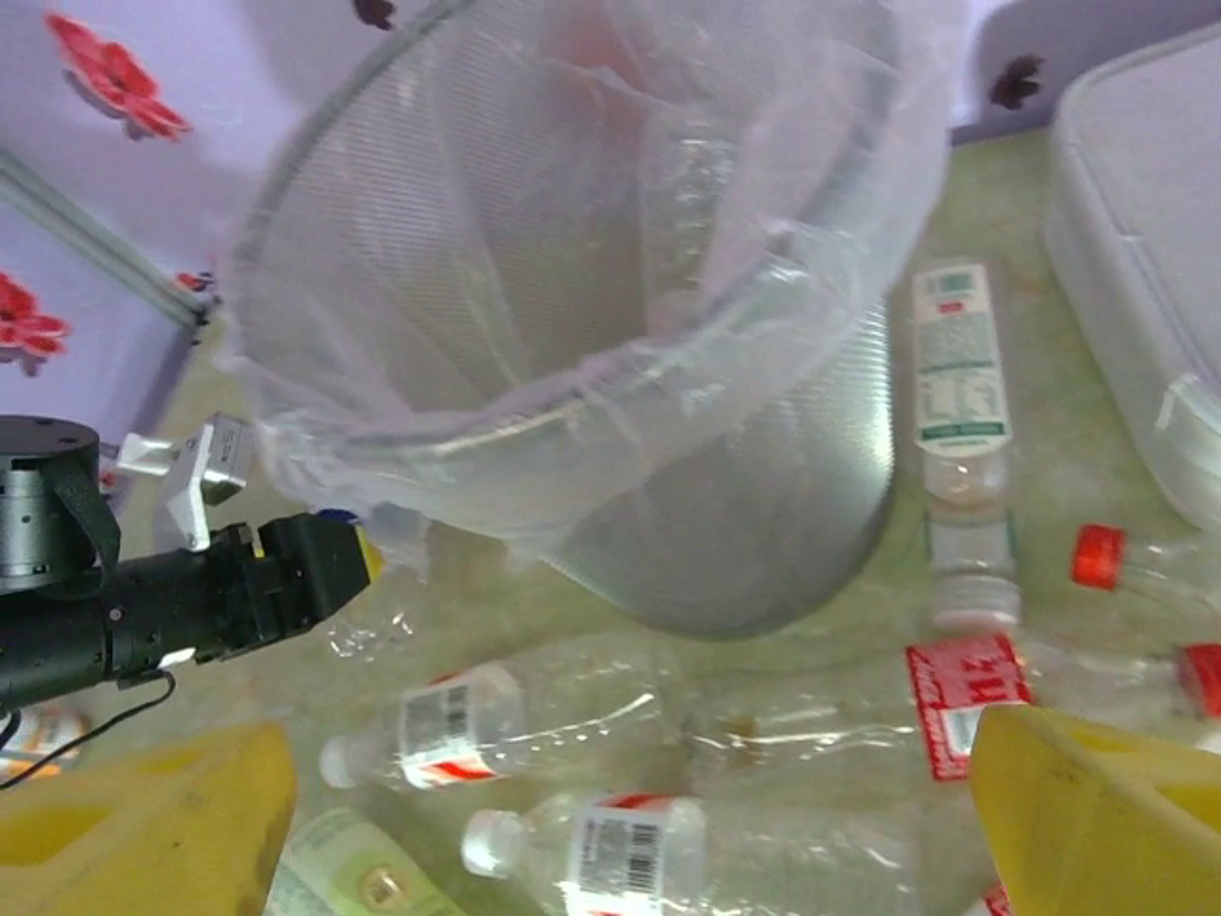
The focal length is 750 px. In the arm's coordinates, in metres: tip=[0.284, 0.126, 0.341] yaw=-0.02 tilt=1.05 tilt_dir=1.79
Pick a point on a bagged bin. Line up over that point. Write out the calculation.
Bagged bin: at (558, 281)
Where the gripper would land: (902, 875)
Gap right in the picture ≈ -0.116 m
Gap up in the picture ≈ 0.309 m
Picture right, in the arm's axes = (cos(yaw), sin(yaw)) = (cos(-0.02), sin(-0.02)) = (1.000, -0.020)
Picture up, in the arm's axes = (-sin(yaw), cos(yaw)) = (0.020, 1.000)
Move = gap right × picture right + gap up × picture up = -0.116 × (1.000, -0.020) + 0.309 × (0.020, 1.000) = (-0.110, 0.311) m
New position = tip + move = (0.284, 0.126) + (-0.110, 0.311) = (0.174, 0.437) m
Length of the move = √((-0.110)² + 0.311²) = 0.330 m
Already lined up (within 0.02 m)? 0.330 ≥ 0.02, so no
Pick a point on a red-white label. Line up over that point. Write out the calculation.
Red-white label: at (960, 676)
Where the gripper would land: (902, 875)
Gap right in the picture ≈ 0.046 m
Gap up in the picture ≈ 0.073 m
Picture right, in the arm's axes = (cos(yaw), sin(yaw)) = (cos(-0.02), sin(-0.02)) = (1.000, -0.020)
Picture up, in the arm's axes = (-sin(yaw), cos(yaw)) = (0.020, 1.000)
Move = gap right × picture right + gap up × picture up = 0.046 × (1.000, -0.020) + 0.073 × (0.020, 1.000) = (0.047, 0.072) m
New position = tip + move = (0.284, 0.126) + (0.047, 0.072) = (0.331, 0.198) m
Length of the move = √(0.047² + 0.072²) = 0.086 m
Already lined up (within 0.02 m)? 0.086 ≥ 0.02, so no
